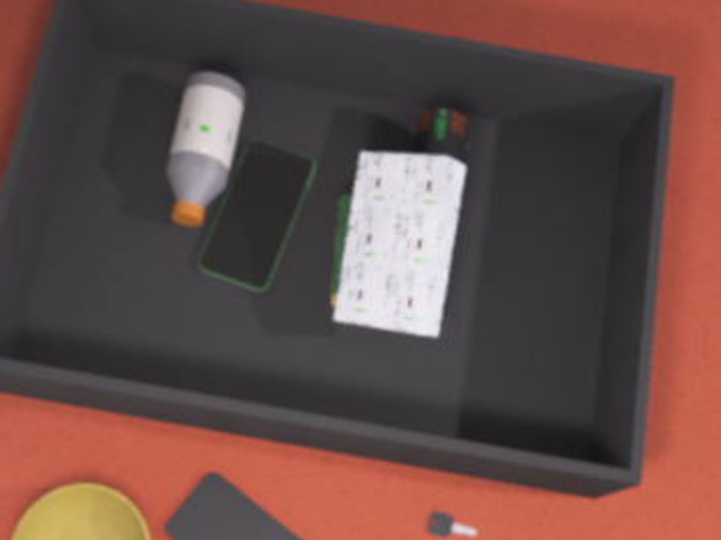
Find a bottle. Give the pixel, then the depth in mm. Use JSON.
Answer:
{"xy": [203, 143], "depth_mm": 916}

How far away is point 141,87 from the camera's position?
1.000 metres

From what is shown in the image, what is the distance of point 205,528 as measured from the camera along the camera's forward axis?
0.841m

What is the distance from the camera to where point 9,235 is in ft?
2.730

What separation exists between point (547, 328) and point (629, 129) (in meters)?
0.233

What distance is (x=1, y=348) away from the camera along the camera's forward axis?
85.2 centimetres

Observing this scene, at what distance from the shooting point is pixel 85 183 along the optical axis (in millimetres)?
957

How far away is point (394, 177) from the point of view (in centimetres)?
85.5

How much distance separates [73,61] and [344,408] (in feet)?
1.463

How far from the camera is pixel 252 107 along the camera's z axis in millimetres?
1003

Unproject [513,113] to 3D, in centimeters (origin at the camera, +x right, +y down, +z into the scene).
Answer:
(16.1, -16.5, 100.4)

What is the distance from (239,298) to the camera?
3.043ft

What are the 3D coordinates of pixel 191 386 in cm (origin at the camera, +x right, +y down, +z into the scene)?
(-16.8, 11.5, 89.2)
